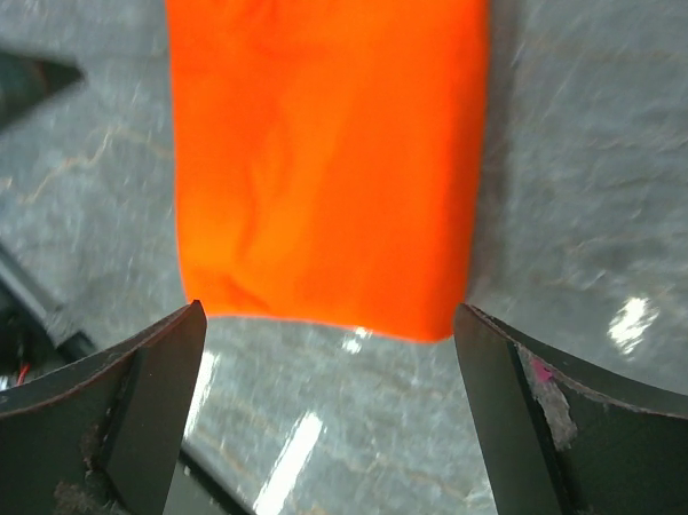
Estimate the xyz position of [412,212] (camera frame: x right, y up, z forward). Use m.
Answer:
(0.030, 0.020, 0.199)

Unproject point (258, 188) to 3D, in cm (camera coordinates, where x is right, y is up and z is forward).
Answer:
(-4.6, 3.7, 24.1)

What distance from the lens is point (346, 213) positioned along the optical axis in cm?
21.2

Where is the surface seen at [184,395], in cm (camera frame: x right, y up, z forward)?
(-4.6, -4.0, 12.9)

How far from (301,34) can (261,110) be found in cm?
4.3

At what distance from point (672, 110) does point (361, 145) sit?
12.6 cm

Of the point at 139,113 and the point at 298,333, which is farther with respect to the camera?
the point at 139,113

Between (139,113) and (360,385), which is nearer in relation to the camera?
(360,385)

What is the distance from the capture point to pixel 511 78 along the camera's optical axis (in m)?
0.206

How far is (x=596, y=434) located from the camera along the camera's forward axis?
7.1 centimetres

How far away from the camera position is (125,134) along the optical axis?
1.102ft

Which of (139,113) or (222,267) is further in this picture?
(139,113)

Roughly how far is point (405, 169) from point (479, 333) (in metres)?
0.092

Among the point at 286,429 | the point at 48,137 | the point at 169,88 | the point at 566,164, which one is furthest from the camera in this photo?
the point at 48,137

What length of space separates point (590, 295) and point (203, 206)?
211 mm

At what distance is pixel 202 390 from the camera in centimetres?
32.0

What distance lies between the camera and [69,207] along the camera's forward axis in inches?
14.93

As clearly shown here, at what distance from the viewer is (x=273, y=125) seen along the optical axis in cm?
23.2

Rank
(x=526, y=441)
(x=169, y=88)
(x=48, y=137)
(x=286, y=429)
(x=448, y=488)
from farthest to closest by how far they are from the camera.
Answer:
(x=48, y=137) > (x=169, y=88) > (x=286, y=429) > (x=448, y=488) > (x=526, y=441)

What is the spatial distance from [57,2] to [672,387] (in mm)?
492

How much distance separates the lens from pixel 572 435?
78 mm

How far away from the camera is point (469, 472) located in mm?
233

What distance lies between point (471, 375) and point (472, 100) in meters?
0.114
